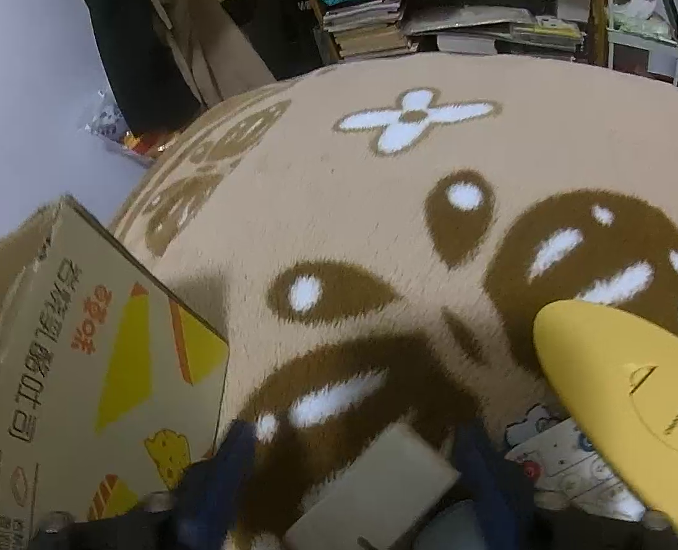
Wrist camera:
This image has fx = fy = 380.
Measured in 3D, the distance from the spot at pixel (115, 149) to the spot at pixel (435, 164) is 43 inches.
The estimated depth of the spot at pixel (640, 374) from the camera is 4 inches.
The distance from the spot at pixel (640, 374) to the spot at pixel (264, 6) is 43 inches.
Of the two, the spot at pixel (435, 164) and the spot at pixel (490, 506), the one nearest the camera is the spot at pixel (490, 506).
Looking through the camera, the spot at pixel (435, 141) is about 9 inches away.
